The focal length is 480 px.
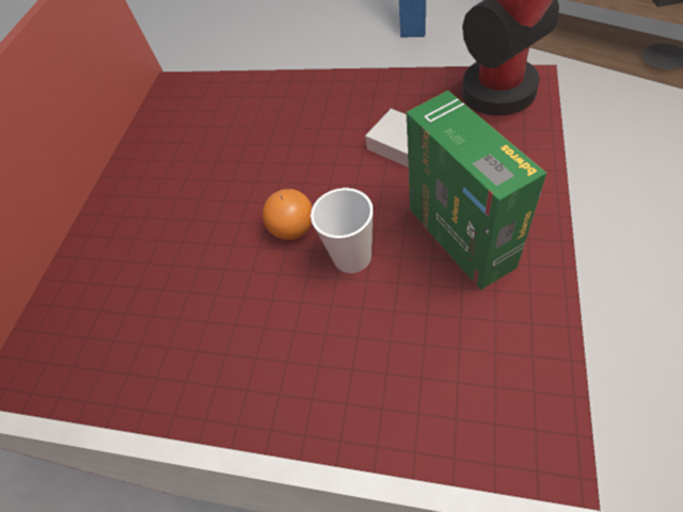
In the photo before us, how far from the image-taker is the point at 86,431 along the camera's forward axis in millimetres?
468

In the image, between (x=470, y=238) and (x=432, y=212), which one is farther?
(x=432, y=212)

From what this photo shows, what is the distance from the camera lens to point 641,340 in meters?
1.284

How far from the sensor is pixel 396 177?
78.5cm

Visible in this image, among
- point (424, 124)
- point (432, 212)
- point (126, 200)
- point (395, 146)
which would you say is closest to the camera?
point (424, 124)

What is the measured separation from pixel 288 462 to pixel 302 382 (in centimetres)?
19.6

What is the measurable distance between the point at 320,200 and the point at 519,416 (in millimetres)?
364

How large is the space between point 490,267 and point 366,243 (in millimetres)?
164

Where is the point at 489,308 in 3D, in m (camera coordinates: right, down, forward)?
(0.198, 0.071, 0.637)

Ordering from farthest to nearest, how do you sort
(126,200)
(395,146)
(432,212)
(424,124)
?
1. (126,200)
2. (395,146)
3. (432,212)
4. (424,124)

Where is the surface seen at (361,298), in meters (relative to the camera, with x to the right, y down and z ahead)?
(0.028, 0.060, 0.674)

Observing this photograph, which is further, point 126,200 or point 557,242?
point 126,200

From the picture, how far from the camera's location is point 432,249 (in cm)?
70.0

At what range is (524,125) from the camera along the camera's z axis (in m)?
0.806

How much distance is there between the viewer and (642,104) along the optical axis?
1741 mm

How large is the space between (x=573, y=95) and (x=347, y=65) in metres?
0.943

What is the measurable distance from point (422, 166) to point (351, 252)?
0.145m

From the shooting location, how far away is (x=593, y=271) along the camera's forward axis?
1.413 meters

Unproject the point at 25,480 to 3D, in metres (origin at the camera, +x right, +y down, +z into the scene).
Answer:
(-0.883, 0.627, 1.326)

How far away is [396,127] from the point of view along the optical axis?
802 mm

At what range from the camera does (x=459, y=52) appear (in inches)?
80.85

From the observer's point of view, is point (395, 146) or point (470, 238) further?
point (395, 146)

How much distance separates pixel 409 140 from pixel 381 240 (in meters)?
0.168
